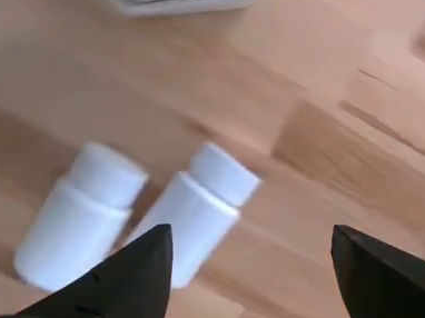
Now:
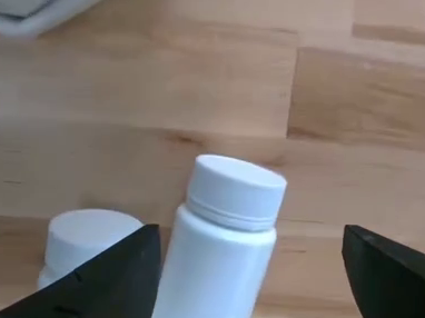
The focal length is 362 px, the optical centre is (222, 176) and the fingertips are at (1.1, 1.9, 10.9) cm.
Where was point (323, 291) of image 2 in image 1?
[253, 283]
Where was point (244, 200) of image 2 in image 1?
[230, 180]
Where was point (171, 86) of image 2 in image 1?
[205, 88]
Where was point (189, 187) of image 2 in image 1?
[193, 159]
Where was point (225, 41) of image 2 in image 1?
[256, 75]
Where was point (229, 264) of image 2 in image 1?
[203, 218]
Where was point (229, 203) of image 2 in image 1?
[220, 178]
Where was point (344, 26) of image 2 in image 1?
[335, 98]
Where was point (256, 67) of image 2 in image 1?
[268, 99]
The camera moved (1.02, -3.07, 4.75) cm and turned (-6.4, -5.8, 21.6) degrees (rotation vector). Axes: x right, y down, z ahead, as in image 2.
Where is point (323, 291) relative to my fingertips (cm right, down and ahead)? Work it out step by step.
Match in image 1: (253, 283)
Lens distortion: small
With the camera's turn undone = (253, 283) rotated by (6.4, 5.8, -21.6) degrees = (318, 217)
Disparity in y = 217 - 291 = -74 px
Pixels from centre = 217 - 176 = 41 px
Depth = (focal length * move down - pixels from centre * move ahead) / disparity = (362 * (-3.07) - 41 * 4.75) / (-74) = (-1111.34 - 194.75) / (-74) = -1306.09 / (-74) = 17.6 cm
Right of the camera = (x - centre x) * depth / focal length = (323 - 222) * 17.6 / 362 = 4.9 cm
Down from the camera = (y - centre y) * depth / focal length = (291 - 176) * 17.6 / 362 = 5.6 cm
Offset = (right, down, depth) - fingertips = (4.9, 5.6, 17.6) - (1.1, 1.9, 10.9) = (3.8, 3.7, 6.7) cm
Is that point where the fingertips would close? no
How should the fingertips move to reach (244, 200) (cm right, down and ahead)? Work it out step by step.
Match in image 1: (230, 180)
Lens distortion: small
With the camera's turn undone = (230, 180) rotated by (6.4, 5.8, -21.6) degrees = (259, 130)
Disparity in y = 130 - 200 = -70 px
Pixels from centre = 130 - 176 = -46 px
Depth = (focal length * move down - pixels from centre * move ahead) / disparity = (362 * (-3.07) - (-46) * 4.75) / (-70) = (-1111.34 - (-218.5)) / (-70) = -892.84 / (-70) = 12.8 cm
Right of the camera = (x - centre x) * depth / focal length = (244 - 222) * 12.8 / 362 = 0.8 cm
Down from the camera = (y - centre y) * depth / focal length = (200 - 176) * 12.8 / 362 = 0.8 cm
Offset = (right, down, depth) - fingertips = (0.8, 0.8, 12.8) - (1.1, 1.9, 10.9) = (-0.3, -1.1, 1.9) cm
Is that point where the fingertips would close? no
